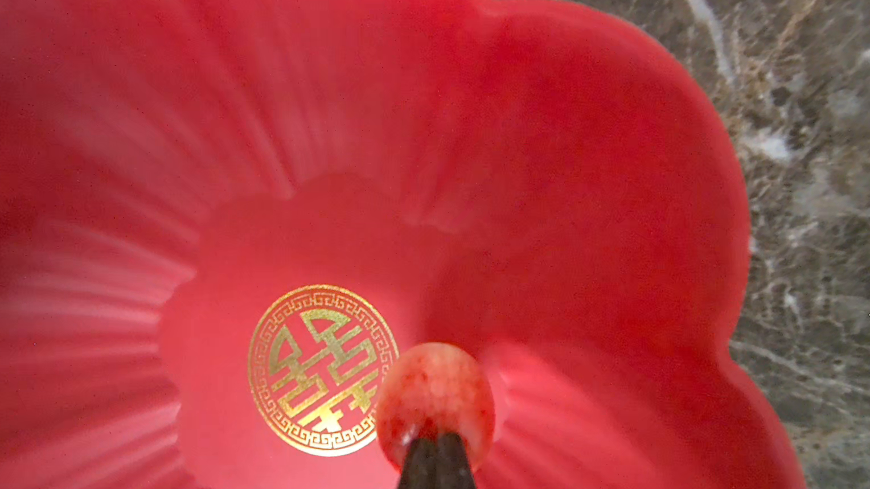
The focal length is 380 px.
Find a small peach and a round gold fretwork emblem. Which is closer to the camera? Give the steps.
Small peach: at (431, 391), depth ~ 10.0 cm
Round gold fretwork emblem: at (299, 368), depth ~ 14.5 cm
Comparison: 10.0 < 14.5
Answer: small peach
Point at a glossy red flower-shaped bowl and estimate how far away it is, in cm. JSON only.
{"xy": [304, 77], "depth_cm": 12.1}
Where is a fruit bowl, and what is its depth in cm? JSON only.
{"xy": [630, 77], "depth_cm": 8.3}
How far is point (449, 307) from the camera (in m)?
0.136
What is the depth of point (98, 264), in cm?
13.8
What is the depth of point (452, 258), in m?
0.135
